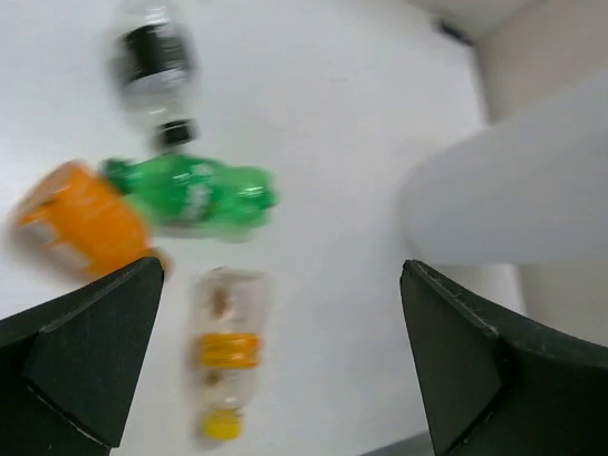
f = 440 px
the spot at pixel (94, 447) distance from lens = 3.9 inches
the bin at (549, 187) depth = 18.0 inches
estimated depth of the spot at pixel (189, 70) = 15.9 inches
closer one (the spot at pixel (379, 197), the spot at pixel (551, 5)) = the spot at pixel (379, 197)
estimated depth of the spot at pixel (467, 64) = 34.1 inches
